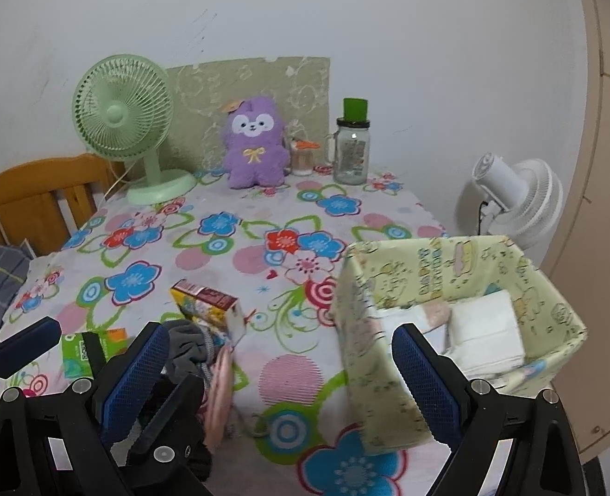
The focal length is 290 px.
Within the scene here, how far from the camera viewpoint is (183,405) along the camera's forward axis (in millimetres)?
82

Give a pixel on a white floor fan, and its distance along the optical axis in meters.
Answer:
(514,198), 0.603 meters

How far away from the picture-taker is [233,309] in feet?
0.82

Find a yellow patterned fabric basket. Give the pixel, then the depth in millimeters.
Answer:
(380,323), 170 millimeters

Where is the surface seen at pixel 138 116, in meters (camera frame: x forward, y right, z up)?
(0.404, -0.289, 0.235)

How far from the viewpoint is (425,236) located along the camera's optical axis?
443 millimetres

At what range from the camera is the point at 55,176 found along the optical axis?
0.58 m

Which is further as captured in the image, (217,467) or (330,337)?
(330,337)

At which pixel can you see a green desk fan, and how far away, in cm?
[130,124], 40.5 cm

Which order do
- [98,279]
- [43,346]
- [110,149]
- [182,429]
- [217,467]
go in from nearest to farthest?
1. [182,429]
2. [43,346]
3. [217,467]
4. [98,279]
5. [110,149]

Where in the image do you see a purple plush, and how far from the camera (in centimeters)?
(255, 144), 55.8 centimeters

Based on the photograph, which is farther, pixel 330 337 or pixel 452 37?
pixel 452 37

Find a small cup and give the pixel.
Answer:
[304, 156]

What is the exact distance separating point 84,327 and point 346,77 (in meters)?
0.72

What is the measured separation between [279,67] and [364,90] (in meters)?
0.21

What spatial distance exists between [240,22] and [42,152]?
2.303ft

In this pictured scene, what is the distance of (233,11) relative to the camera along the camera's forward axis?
477 mm

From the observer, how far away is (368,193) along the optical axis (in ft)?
1.88

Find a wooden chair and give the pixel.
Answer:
(33, 202)

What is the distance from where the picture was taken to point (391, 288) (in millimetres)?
267

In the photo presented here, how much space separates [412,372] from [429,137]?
76.2cm

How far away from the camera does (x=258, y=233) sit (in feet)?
1.44

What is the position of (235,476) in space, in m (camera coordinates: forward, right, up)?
(0.159, -0.048, -0.172)
